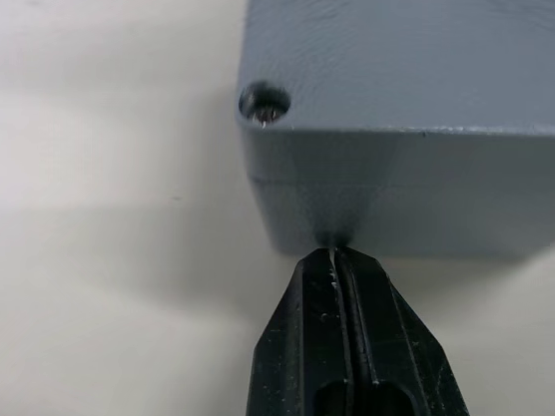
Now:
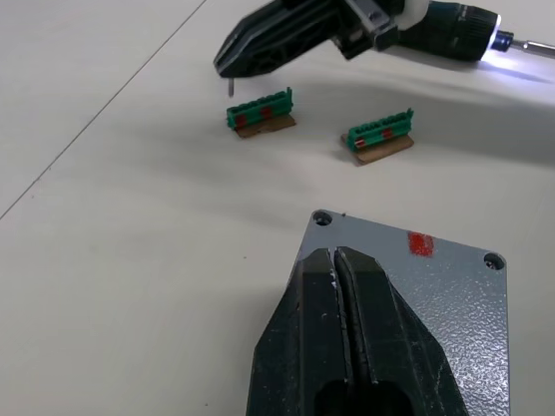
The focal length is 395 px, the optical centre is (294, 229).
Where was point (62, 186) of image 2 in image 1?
out of view
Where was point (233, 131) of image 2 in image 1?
out of view
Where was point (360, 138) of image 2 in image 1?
out of view
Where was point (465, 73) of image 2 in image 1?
out of view
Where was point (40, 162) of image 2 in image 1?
out of view
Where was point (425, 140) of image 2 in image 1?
out of view
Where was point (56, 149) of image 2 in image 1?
out of view
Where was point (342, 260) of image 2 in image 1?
on the gripper
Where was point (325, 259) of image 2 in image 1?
on the gripper
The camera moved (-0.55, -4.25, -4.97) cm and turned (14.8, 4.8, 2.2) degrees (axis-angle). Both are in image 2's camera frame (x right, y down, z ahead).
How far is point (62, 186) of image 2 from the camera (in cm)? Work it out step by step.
Match in image 1: out of view, so can't triangulate
Estimated depth ≈ 21.9 cm
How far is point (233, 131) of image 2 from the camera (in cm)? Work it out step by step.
Match in image 1: out of view, so can't triangulate
Estimated depth ≈ 24.8 cm
